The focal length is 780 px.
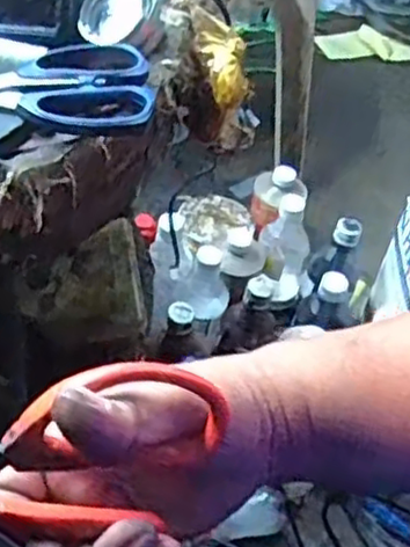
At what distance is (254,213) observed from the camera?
42.63 inches

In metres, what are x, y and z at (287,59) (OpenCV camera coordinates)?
(0.113, -0.293, 1.047)

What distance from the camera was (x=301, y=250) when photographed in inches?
39.94

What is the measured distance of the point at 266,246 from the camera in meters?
1.019

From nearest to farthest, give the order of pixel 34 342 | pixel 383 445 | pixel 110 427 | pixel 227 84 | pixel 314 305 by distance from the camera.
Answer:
pixel 110 427
pixel 383 445
pixel 227 84
pixel 34 342
pixel 314 305

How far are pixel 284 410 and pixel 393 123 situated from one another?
122.1cm

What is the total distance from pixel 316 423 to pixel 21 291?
0.373 metres

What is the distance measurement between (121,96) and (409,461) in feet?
0.802

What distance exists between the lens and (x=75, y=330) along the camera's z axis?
64.6 cm

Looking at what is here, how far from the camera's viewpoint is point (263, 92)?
1.498 m

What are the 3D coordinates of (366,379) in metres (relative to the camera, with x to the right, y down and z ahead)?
(0.066, 0.043, 0.332)

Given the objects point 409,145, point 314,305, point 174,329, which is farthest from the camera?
point 409,145

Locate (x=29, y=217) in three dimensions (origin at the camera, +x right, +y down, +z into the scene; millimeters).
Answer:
(-96, -31, 416)

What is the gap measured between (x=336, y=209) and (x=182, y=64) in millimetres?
715

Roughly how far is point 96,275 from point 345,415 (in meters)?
0.374

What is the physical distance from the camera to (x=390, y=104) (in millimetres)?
1489

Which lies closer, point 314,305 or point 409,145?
point 314,305

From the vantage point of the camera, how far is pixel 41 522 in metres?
0.287

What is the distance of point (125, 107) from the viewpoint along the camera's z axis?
440 millimetres

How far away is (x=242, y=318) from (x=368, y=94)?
0.784 metres

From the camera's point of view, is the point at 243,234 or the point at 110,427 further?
the point at 243,234

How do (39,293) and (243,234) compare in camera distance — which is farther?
(243,234)

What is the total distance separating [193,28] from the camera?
1.747ft
